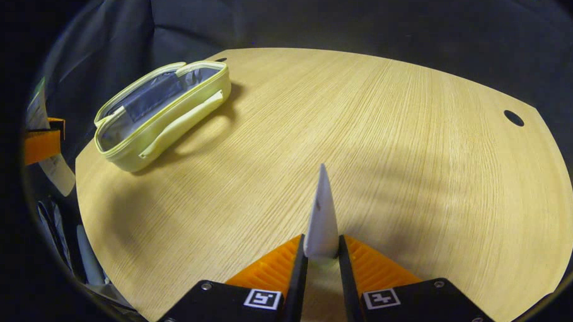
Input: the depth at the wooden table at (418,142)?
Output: 23.7 cm
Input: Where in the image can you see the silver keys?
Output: no silver keys visible
